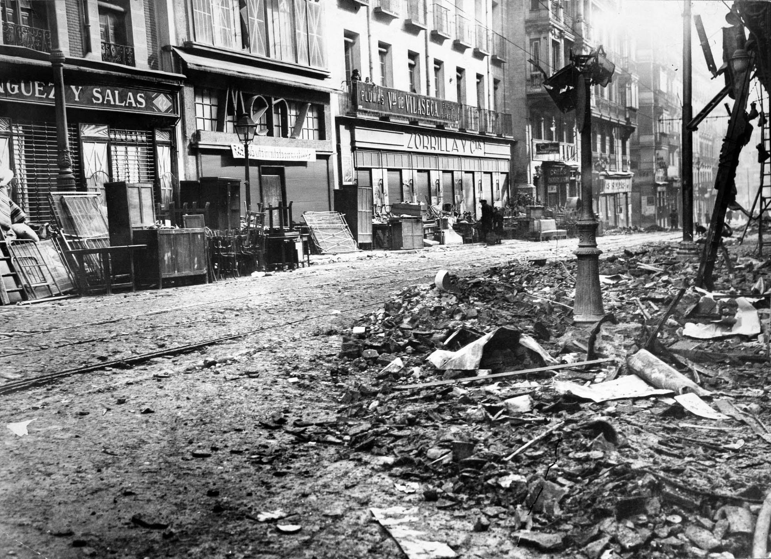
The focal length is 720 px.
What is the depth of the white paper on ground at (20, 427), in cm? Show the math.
Endpoints: (7, 424), (33, 420)
Physical size ≈ 18.5 cm
Size in the image = √((33 - 7)² + (424 - 420)²) = 26 px
Distance = focal length × physical size / size in the image = 720 × 18.5 / 26 = 512.3 cm
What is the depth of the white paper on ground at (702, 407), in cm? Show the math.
Endpoints: (674, 398), (729, 418)
Physical size ≈ 39.8 cm
Size in the image = √((729 - 674)² + (418 - 398)²) = 59 px
Distance = focal length × physical size / size in the image = 720 × 39.8 / 59 = 485.7 cm
